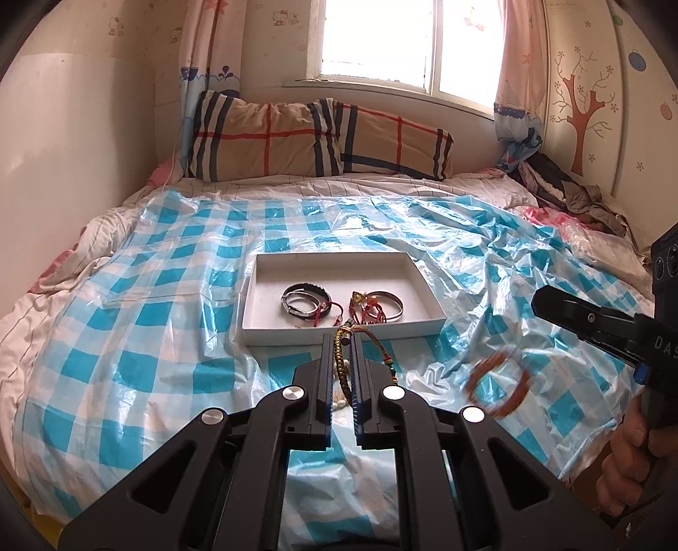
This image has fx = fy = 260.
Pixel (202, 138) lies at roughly 83.3 centimetres from the camera.
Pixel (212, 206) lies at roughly 73.2 centimetres from the camera.
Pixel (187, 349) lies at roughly 30.6 centimetres from the camera.
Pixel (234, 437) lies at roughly 6.4 centimetres from the camera.
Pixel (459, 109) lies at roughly 108.7 centimetres from the camera.
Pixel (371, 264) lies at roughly 49.7 centimetres from the camera.
